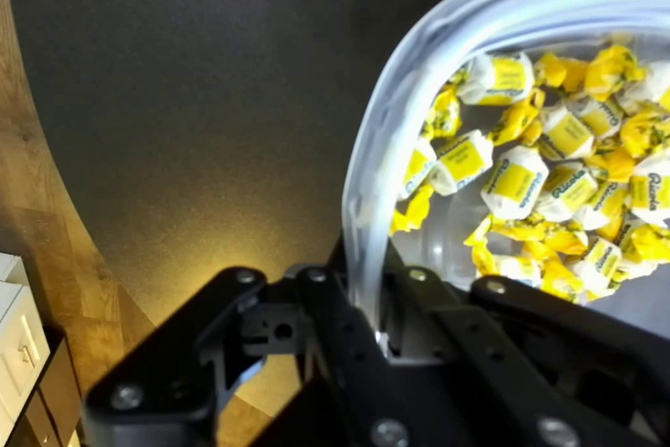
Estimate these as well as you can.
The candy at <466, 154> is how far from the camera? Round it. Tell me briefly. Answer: Looks like 19 centimeters.
